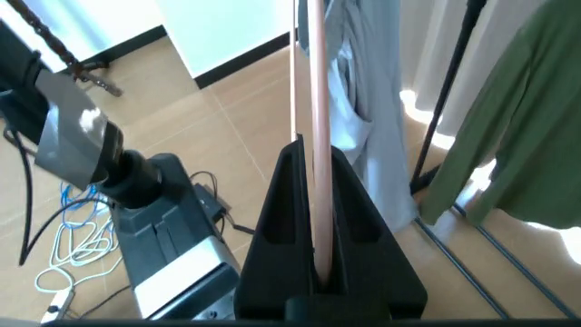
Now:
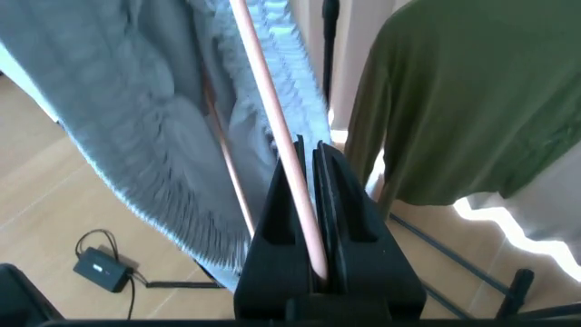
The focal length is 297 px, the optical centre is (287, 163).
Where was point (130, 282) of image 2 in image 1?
[221, 219]
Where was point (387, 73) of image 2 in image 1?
[528, 53]
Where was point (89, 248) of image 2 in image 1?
[197, 183]
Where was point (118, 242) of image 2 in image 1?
[218, 186]
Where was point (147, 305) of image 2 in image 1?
[232, 242]
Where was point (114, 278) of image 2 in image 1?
[212, 212]
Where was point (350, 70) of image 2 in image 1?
[475, 70]
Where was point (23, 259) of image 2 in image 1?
hidden
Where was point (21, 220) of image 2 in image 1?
[154, 150]
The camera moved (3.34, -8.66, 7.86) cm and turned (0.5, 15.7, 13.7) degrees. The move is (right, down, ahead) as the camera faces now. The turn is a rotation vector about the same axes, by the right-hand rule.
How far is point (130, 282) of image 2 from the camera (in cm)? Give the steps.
In image 1: (221, 219)
Lens distortion: small
With the camera's turn undone = (221, 219) rotated by (-0.5, -15.7, -13.7) degrees = (146, 253)
Disparity in y = 253 - 282 = -29 px
Pixels from centre = 253 - 163 = 90 px
Depth = (focal length * move down - pixels from centre * move ahead) / disparity = (297 * (-8.66) - 90 * 7.86) / (-29) = (-2572.02 - 707.4) / (-29) = -3279.42 / (-29) = 113.1 cm
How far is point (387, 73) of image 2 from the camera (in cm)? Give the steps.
In image 1: (528, 53)
Lens distortion: small
With the camera's turn undone = (528, 53) rotated by (-0.5, -15.7, -13.7) degrees = (389, 34)
Disparity in y = 34 - 73 = -39 px
Pixels from centre = 34 - 163 = -129 px
Depth = (focal length * move down - pixels from centre * move ahead) / disparity = (297 * (-8.66) - (-129) * 7.86) / (-39) = (-2572.02 - (-1013.94)) / (-39) = -1558.08 / (-39) = 40.0 cm
